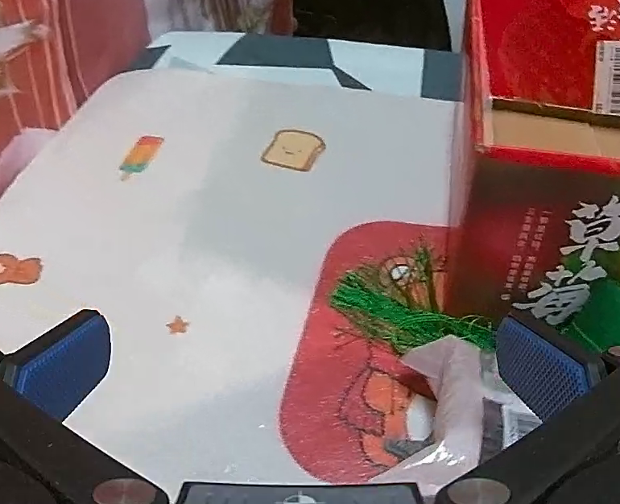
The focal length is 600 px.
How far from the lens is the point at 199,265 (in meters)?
0.365

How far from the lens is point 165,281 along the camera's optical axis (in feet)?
1.171

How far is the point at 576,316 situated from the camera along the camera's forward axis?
0.908 ft

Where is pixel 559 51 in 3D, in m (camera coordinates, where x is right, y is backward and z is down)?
(0.187, -0.404, -0.145)

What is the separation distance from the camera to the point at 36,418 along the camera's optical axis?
0.076 m

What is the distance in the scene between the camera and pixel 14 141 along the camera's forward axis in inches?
16.35

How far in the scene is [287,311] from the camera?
0.341 metres

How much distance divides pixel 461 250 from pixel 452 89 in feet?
0.859

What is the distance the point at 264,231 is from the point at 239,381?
110 mm

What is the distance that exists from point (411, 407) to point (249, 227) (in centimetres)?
15.9

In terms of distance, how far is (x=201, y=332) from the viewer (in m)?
0.331

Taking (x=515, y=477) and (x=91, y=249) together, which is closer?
(x=515, y=477)

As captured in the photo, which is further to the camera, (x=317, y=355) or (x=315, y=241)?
(x=315, y=241)

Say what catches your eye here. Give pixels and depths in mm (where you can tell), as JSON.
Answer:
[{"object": "patterned tablecloth", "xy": [192, 212], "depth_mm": 397}, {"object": "clear-wrapped pack", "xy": [454, 393]}]

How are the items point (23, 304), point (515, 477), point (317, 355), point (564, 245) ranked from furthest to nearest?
point (23, 304)
point (317, 355)
point (564, 245)
point (515, 477)

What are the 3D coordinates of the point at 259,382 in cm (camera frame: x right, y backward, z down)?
(-2.6, -30.9, 6.8)

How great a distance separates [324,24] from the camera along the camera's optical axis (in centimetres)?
100.4

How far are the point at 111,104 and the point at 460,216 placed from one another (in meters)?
0.342
